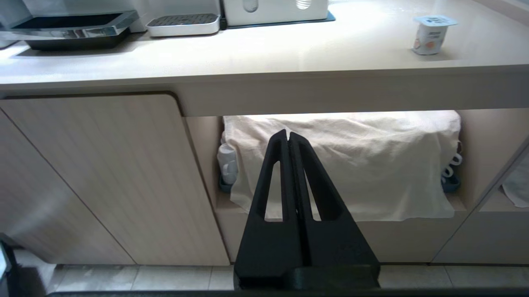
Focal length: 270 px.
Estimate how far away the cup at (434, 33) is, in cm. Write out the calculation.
Actual size ≈ 7.5 cm
Edges: (433, 54), (436, 15)
Size in the image = √((436 - 433)² + (54 - 15)²) = 39 px
Distance = focal length · actual size / size in the image = 270 · 7.5 / 39 = 51.9 cm
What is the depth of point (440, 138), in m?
0.79
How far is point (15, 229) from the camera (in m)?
1.00
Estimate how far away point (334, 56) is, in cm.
57.1
